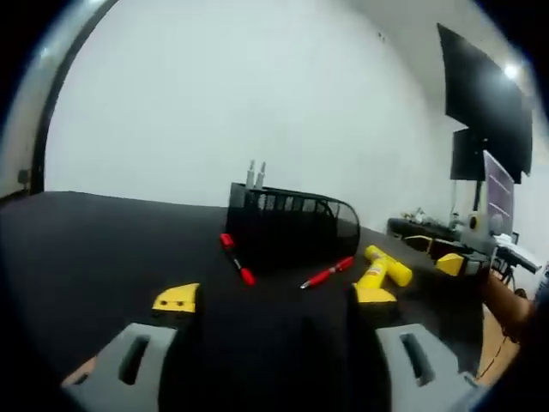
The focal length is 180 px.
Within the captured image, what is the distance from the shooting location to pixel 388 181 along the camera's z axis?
1012mm

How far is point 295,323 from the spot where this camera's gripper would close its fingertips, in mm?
58

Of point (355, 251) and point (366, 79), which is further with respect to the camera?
point (366, 79)

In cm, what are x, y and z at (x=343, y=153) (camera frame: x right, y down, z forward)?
(30.3, -24.5, 78.0)

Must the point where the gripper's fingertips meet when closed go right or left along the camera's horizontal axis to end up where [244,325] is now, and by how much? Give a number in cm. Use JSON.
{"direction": "left", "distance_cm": 2.5}

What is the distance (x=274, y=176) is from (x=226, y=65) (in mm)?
442

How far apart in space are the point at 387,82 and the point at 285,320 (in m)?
1.396

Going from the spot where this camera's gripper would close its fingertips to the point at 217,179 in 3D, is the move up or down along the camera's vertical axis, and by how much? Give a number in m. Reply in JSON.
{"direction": "up", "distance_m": 0.134}

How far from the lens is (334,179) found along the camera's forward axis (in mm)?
788

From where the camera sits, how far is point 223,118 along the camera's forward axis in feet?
1.677

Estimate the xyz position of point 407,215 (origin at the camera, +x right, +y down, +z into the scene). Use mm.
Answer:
(1040, 71, 1189)

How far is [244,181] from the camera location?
59.6 centimetres

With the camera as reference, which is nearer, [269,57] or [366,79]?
[269,57]

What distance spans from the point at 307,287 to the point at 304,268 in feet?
0.170

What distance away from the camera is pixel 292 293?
185mm

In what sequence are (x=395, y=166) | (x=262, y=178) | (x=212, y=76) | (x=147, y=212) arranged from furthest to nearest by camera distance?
(x=395, y=166)
(x=212, y=76)
(x=147, y=212)
(x=262, y=178)

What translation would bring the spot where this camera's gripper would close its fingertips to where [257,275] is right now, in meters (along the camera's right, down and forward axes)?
(-0.023, 0.035, 0.089)

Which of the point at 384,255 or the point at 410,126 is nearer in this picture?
the point at 384,255

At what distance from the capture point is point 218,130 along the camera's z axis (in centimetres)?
51.3

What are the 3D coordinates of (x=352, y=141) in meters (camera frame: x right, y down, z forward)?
(0.364, -0.316, 0.792)

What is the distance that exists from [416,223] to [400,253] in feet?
3.209

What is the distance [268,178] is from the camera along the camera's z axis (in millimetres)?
640

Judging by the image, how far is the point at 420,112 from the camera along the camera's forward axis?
1139 mm

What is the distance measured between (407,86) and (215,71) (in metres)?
1.514

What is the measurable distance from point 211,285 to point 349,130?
0.853 m

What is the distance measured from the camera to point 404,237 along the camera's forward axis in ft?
3.449

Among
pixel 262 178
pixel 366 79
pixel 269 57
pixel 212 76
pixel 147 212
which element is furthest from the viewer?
pixel 366 79
